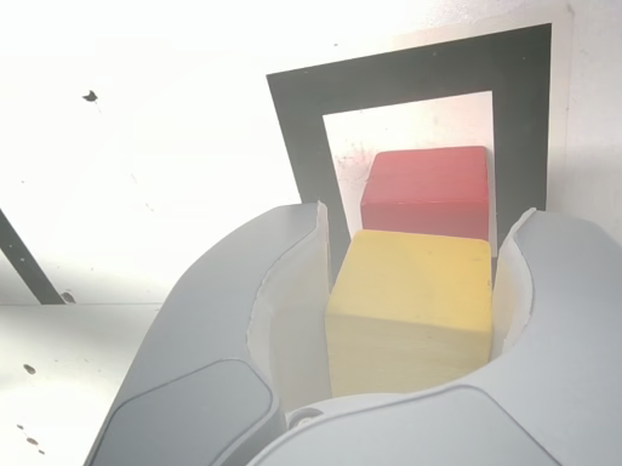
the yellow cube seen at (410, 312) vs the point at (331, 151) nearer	the yellow cube seen at (410, 312)
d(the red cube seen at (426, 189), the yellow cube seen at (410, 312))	58mm
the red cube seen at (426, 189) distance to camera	153mm
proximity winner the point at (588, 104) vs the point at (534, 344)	the point at (534, 344)
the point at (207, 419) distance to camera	66mm
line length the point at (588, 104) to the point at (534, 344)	124mm
